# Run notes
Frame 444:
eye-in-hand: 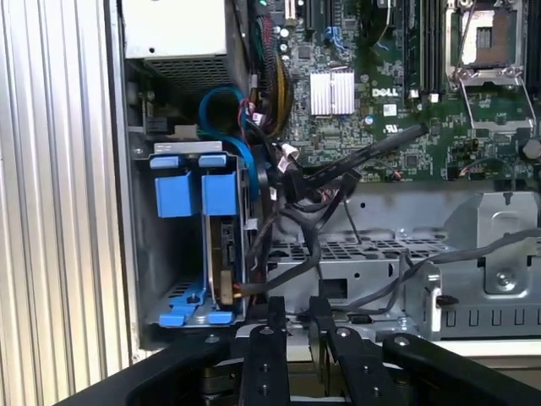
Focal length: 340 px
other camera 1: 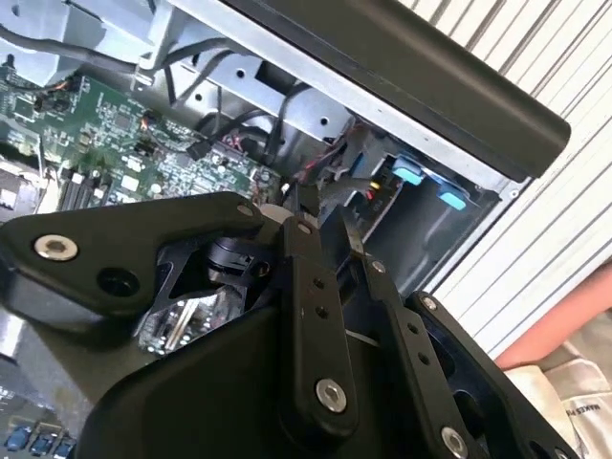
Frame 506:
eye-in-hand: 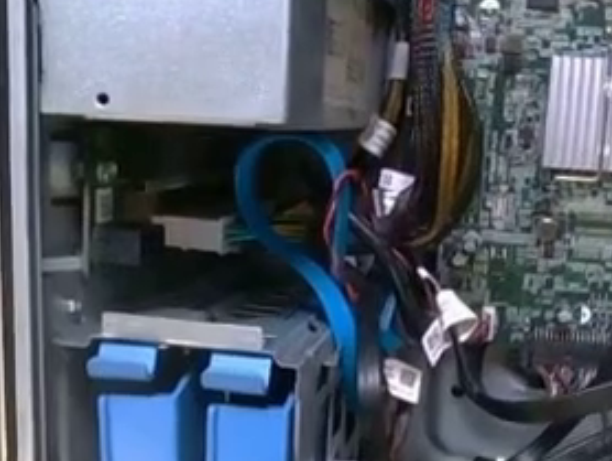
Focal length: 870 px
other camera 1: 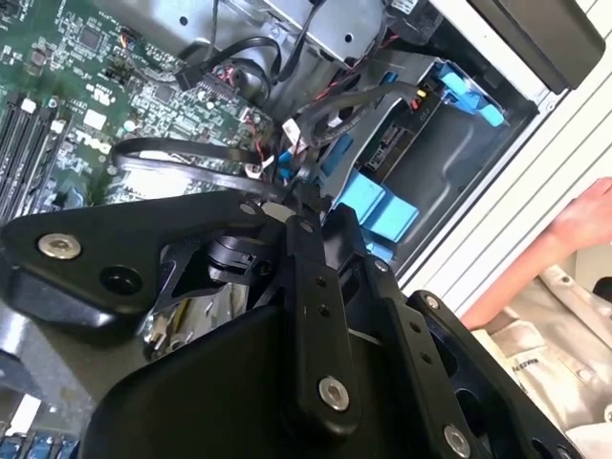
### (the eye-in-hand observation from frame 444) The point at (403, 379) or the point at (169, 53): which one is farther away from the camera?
The point at (169, 53).

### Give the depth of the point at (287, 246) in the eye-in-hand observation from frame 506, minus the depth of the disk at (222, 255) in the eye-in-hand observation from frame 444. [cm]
5.1cm.

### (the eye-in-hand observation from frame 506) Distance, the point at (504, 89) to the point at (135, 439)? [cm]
19.0cm.

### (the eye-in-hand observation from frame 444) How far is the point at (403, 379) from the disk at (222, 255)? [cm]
14.7cm.

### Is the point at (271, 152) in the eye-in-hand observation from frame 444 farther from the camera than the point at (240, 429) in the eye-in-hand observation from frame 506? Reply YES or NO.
YES.

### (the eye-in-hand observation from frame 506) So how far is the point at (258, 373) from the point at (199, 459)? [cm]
4.1cm.

